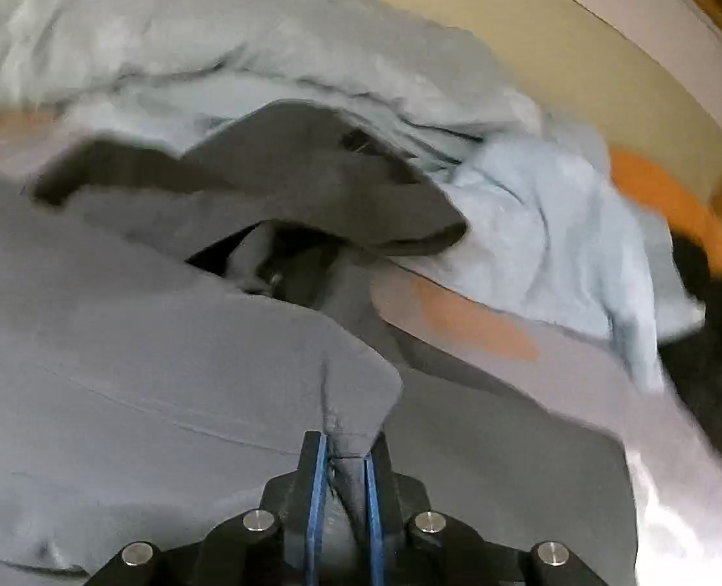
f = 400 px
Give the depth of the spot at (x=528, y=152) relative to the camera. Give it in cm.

45.8

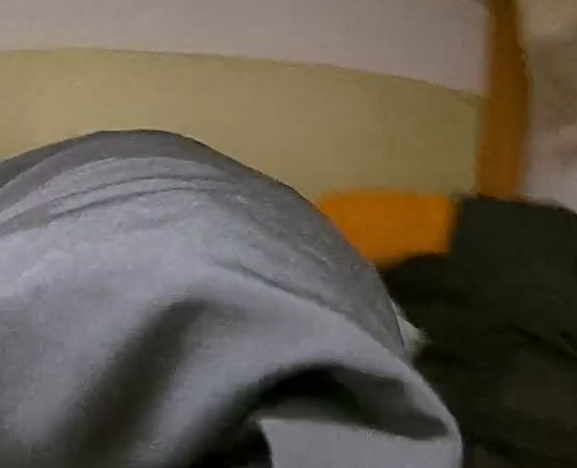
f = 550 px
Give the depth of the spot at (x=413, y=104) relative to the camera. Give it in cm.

113.1

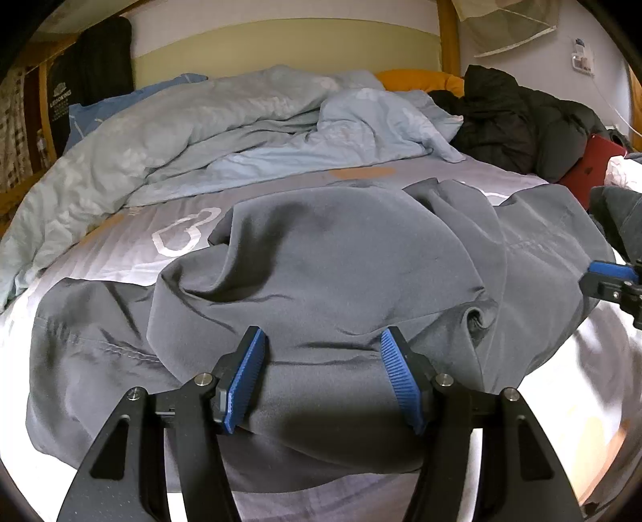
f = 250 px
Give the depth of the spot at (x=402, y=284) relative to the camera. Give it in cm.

12.3

